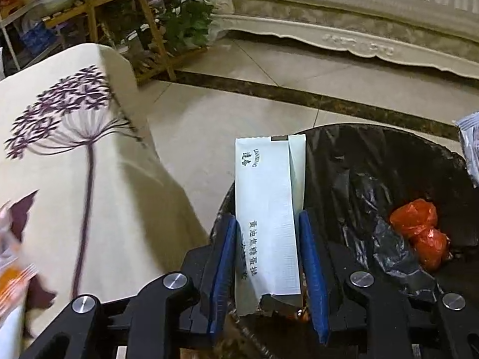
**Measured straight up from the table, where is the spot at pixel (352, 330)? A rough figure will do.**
Its height is 60 mm.

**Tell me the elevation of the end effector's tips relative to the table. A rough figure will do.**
The drop is 19 mm.

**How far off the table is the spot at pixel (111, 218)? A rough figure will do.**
It's 0 mm up.

